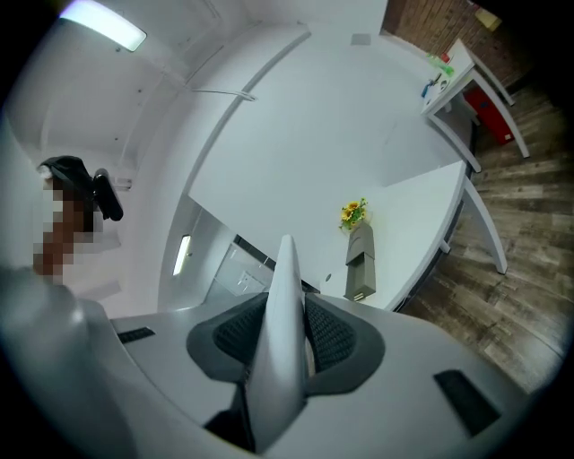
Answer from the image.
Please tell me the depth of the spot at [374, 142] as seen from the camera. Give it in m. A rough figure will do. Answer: 0.78 m
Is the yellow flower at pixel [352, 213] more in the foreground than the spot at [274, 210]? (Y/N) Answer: Y
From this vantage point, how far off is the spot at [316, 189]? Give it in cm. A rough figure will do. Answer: 90 cm
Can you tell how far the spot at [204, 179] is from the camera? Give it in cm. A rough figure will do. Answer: 107 cm
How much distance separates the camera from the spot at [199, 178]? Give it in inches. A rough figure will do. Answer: 43 in
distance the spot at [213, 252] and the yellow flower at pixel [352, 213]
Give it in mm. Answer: 3662 mm
